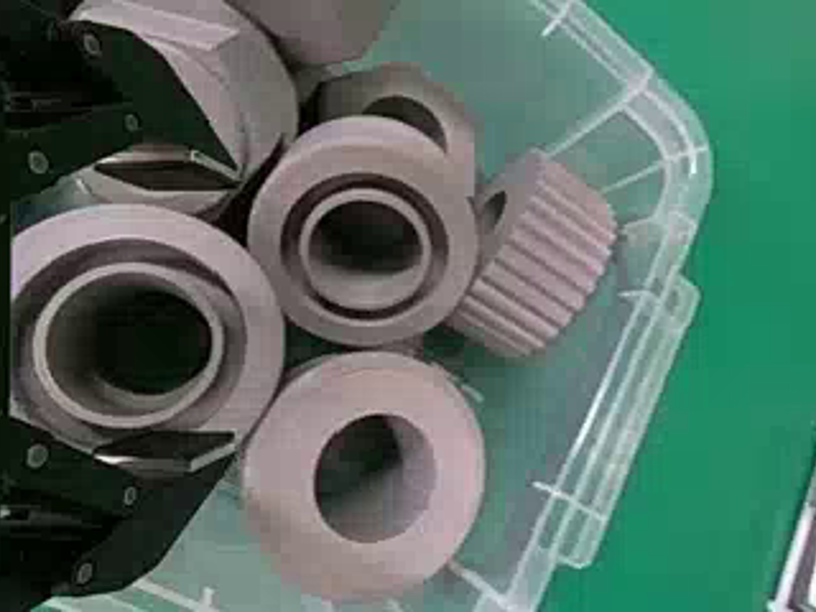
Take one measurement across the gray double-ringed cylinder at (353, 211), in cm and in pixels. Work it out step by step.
True size ≈ 9.8 cm
Endpoints: (311, 133), (419, 333)
Size in the image = √((419 - 311)² + (333 - 133)²) = 227 px
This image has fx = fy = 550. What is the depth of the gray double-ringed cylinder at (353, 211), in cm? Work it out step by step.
Depth = focal length · true size / size in the image = 550 · 9.8 / 227 = 23.7 cm
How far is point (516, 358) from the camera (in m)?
0.30
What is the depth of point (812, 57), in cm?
52.8
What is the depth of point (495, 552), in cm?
21.9
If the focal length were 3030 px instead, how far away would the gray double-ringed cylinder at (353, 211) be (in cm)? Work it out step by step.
Depth = focal length · true size / size in the image = 3030 · 9.8 / 227 = 130.8 cm
